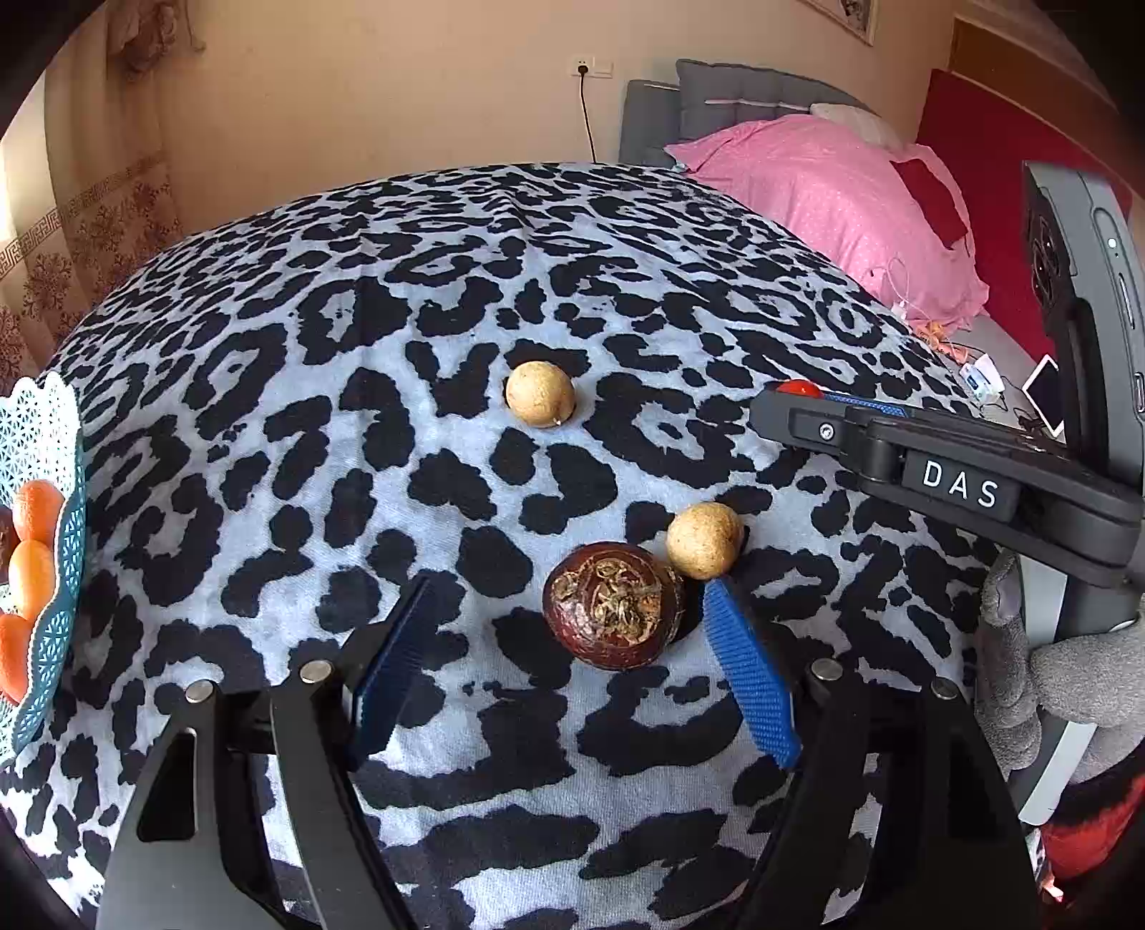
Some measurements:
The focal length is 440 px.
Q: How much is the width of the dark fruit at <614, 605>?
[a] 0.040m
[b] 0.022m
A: a
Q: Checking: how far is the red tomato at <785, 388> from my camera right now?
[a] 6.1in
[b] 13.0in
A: a
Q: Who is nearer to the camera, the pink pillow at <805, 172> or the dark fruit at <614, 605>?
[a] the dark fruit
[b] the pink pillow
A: a
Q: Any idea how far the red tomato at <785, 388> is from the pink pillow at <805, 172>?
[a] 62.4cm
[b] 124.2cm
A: b
